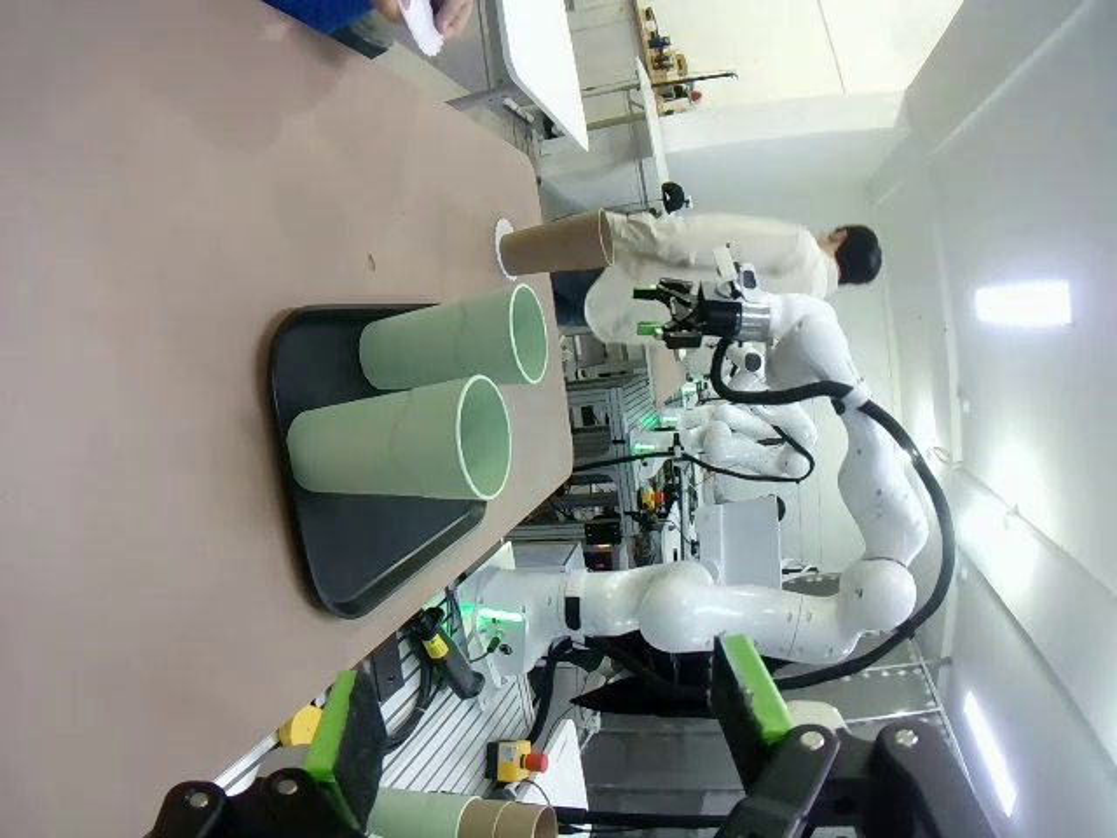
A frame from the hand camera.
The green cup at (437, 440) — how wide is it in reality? About 7.2 cm.
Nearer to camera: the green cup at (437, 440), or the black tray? The green cup.
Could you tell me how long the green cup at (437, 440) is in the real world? About 17.2 cm.
